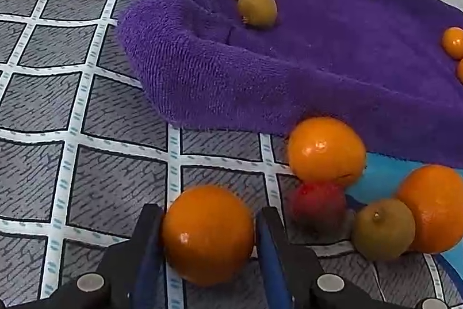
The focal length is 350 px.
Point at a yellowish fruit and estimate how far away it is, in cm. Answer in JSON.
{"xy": [386, 227], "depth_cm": 12.2}
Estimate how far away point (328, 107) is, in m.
0.149
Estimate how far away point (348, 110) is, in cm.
15.1
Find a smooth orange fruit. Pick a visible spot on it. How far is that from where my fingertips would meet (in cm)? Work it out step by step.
Where the fingertips would meet: at (209, 218), depth: about 13.1 cm
Smooth orange fruit: at (207, 229), depth: about 10.0 cm
Ahead = object depth - fingertip depth = 10.0 - 13.1 = -3.1 cm
Right of the fingertips: about -0.1 cm
Down from the fingertips: about -0.5 cm
Total distance = sqrt(ahead^2 + right^2 + down^2) = sqrt((-3.1)^2 + (-0.1)^2 + (-0.5)^2) = 3.1 cm
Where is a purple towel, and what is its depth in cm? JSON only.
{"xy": [354, 50], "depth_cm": 23.4}
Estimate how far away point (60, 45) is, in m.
0.167
